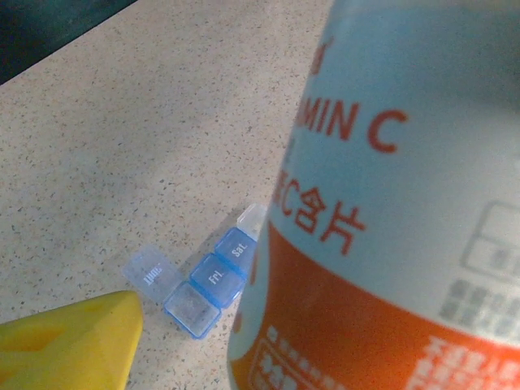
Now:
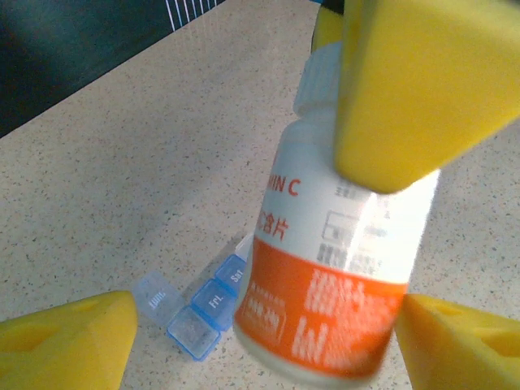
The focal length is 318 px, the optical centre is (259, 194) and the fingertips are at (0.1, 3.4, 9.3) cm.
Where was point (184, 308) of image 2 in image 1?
[181, 284]
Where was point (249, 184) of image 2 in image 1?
[251, 152]
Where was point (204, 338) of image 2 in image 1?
[203, 315]
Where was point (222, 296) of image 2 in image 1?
[222, 272]
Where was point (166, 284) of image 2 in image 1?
[163, 258]
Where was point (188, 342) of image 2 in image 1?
[187, 319]
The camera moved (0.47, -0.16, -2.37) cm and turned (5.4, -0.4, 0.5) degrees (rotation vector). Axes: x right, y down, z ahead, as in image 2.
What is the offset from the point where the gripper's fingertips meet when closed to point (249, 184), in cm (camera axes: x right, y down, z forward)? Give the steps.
Same point in image 1: (251, 152)
Lens distortion: small
With the camera's turn undone = (251, 152) rotated by (-5.4, 0.4, -0.5) degrees = (253, 182)
Shift in x = 253 − 249 = 4 px, too small to triangulate
Depth by eye ≈ 35.6 cm
Right of the camera = (x − centre x) × depth ÷ focal length = (249 − 259) × 35.6 ÷ 318 = -1.1 cm
Down from the camera = (y − centre y) × depth ÷ focal length = (184 − 194) × 35.6 ÷ 318 = -1.1 cm
Offset = (right, down, depth) − fingertips = (-1.1, -1.1, 35.6) − (0.1, 3.4, 9.3) = (-1.2, -4.5, 26.3) cm
Would closing now pinch that exact spot? no
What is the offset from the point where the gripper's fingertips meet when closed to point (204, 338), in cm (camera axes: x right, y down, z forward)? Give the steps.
Same point in image 1: (203, 315)
Lens distortion: small
With the camera's turn undone = (203, 315) rotated by (-5.4, 0.4, -0.5) degrees = (204, 351)
Shift in y = 351 − 338 = 13 px
Pixels from centre = 351 − 194 = 157 px
Depth = (focal length × move down − pixels from centre × move ahead) ÷ shift = (318 × (-0.16) − 157 × (-2.37)) ÷ 13 = (-50.88 − (-372.09)) ÷ 13 = 321.21 ÷ 13 = 24.7 cm
Right of the camera ≈ -4.4 cm
Down from the camera ≈ 11.3 cm
Offset = (right, down, depth) − fingertips = (-4.4, 11.3, 24.7) − (0.1, 3.4, 9.3) = (-4.5, 7.9, 15.4) cm
Would closing now pinch that exact spot? no
